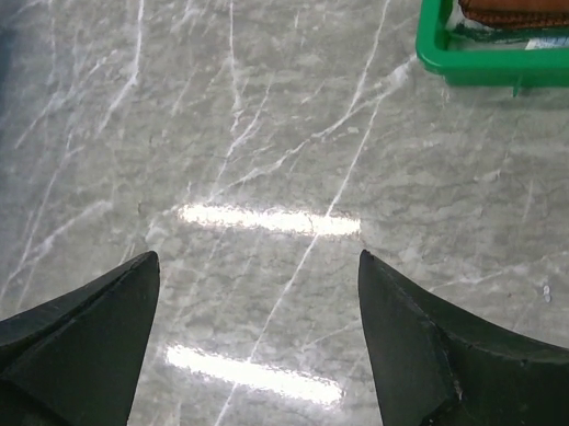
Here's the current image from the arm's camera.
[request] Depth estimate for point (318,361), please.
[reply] 32.8cm
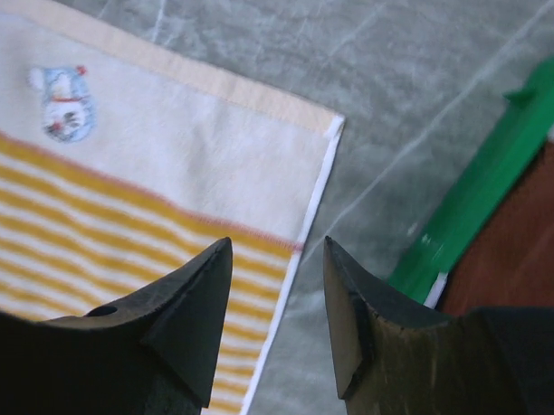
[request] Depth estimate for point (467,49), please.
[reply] 21.3cm
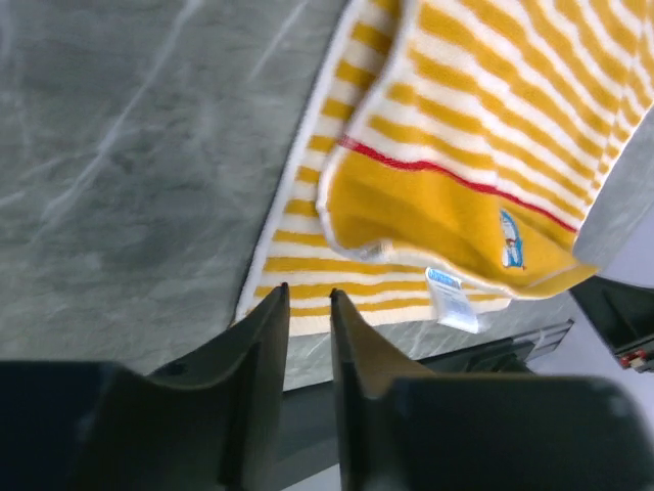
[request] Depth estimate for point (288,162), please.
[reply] 17.8cm
